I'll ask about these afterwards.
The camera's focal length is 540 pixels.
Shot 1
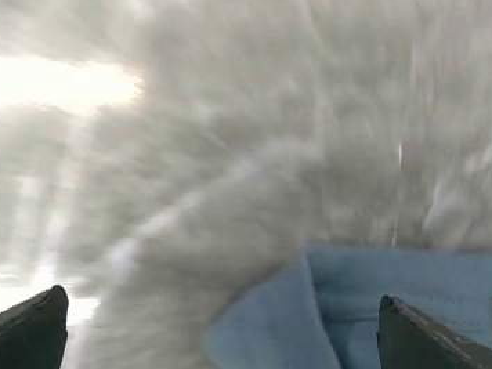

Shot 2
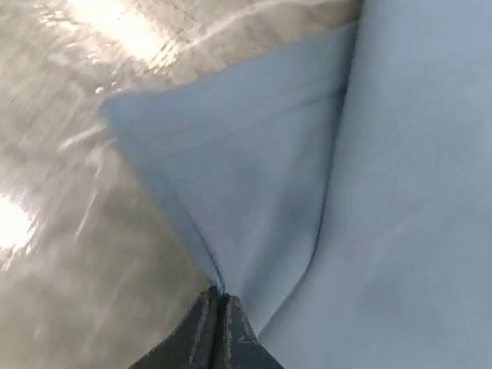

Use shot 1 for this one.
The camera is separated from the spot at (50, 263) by 21.0 centimetres.
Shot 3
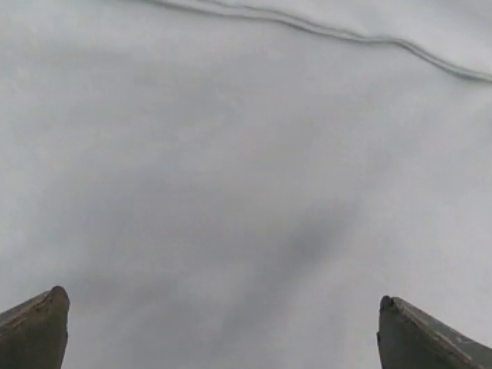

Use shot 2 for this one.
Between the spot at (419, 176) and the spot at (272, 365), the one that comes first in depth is the spot at (272, 365).
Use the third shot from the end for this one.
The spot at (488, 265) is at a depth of 18.8 centimetres.
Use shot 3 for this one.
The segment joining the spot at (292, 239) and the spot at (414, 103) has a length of 10.2 centimetres.
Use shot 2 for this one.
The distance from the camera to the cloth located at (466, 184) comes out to 23.5 centimetres.
